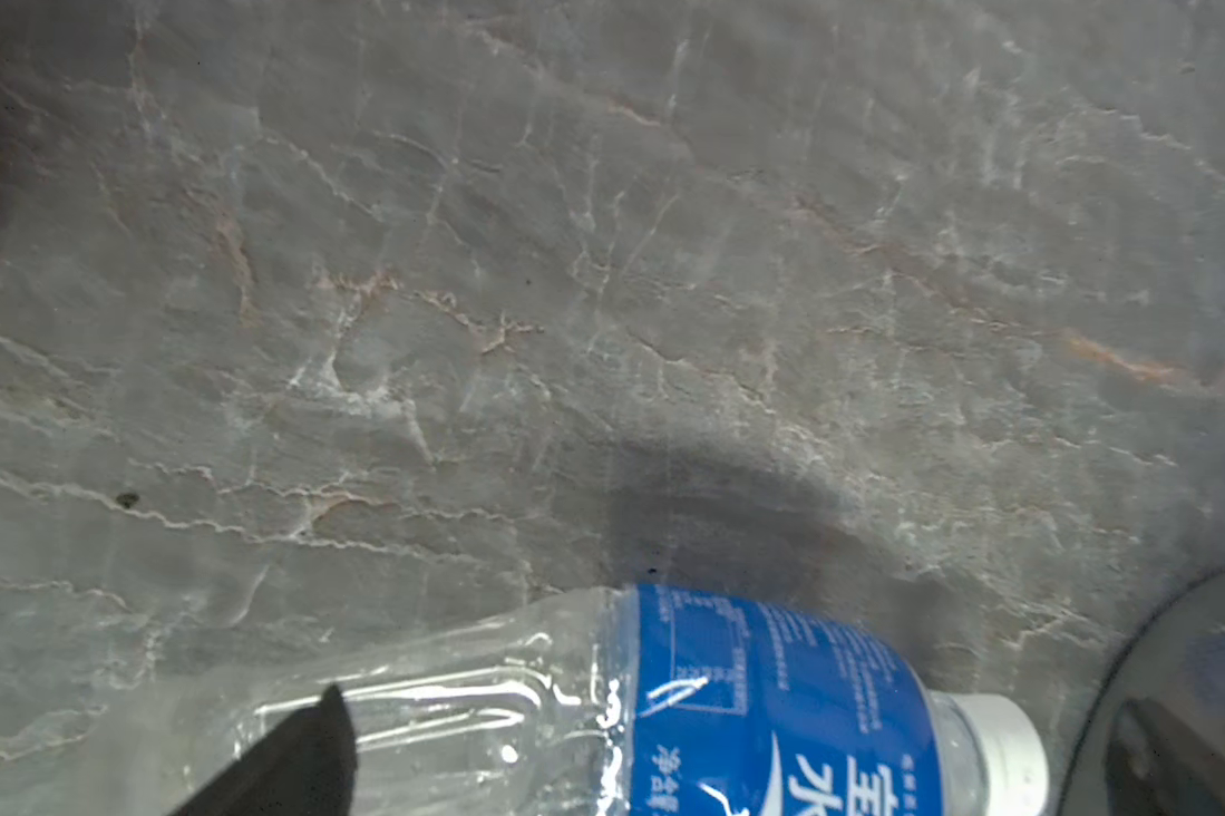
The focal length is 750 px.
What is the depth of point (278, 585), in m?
0.168
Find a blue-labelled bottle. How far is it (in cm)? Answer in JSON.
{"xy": [669, 792], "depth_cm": 15.0}
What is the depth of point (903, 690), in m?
0.171
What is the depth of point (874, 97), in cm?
24.0
